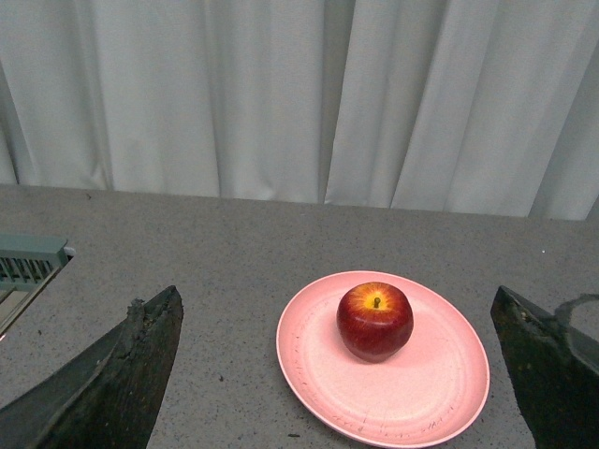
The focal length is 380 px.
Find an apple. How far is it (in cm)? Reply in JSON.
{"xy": [374, 322], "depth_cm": 37.0}
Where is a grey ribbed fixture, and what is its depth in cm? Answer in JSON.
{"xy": [28, 262], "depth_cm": 55.6}
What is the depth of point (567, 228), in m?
0.687
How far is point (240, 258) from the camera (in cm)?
55.7
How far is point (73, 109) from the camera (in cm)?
64.3
